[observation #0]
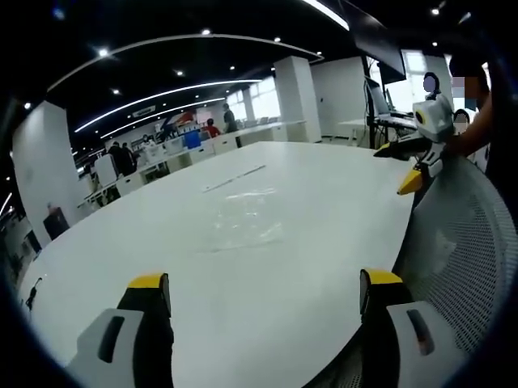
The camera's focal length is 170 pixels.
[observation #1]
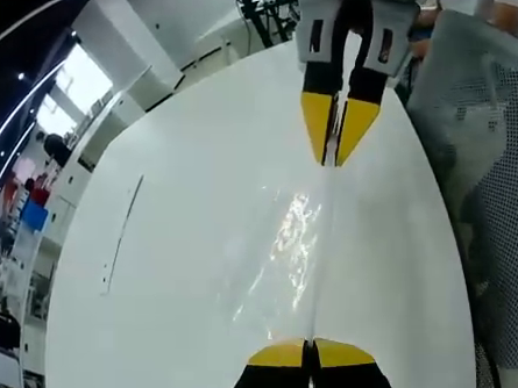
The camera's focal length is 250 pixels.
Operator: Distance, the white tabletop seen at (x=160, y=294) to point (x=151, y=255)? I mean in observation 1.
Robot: about 8.2 centimetres
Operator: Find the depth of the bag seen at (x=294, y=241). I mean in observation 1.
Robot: about 26.8 centimetres
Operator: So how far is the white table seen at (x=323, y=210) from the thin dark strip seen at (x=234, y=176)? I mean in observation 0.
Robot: about 41.9 centimetres
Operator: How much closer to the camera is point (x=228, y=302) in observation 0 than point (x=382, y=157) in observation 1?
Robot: 7.0 centimetres
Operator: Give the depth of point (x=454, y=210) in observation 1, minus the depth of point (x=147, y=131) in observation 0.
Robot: -428.9 centimetres
